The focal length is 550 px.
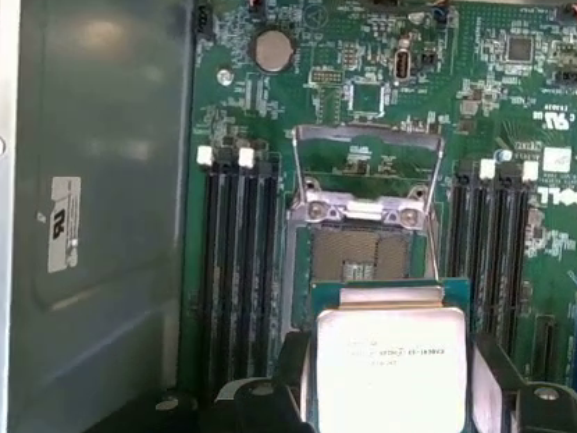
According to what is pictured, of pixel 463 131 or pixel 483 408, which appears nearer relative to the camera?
pixel 483 408

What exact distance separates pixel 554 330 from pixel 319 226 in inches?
4.95

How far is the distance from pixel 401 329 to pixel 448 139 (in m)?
0.152

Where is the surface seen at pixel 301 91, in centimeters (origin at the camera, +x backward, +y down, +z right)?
(-27.4, -6.3, 0.7)

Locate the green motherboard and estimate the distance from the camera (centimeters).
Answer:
(513, 91), 25.7 centimeters

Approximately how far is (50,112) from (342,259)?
150 millimetres

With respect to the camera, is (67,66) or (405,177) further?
(405,177)

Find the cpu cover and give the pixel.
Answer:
(369, 137)

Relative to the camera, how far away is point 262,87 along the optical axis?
0.907 ft

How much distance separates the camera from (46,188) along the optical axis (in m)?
0.171

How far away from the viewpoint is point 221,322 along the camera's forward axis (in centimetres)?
28.9

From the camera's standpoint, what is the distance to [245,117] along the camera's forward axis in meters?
0.279

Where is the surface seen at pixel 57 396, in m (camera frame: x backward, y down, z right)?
(-0.190, 0.059, -0.075)

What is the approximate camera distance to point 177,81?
0.269 meters

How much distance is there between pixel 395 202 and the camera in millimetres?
259

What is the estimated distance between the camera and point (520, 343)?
10.48 inches

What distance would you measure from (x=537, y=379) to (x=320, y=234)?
0.429 feet

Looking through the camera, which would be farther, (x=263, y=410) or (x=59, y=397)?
(x=59, y=397)

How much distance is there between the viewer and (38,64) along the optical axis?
0.161 meters
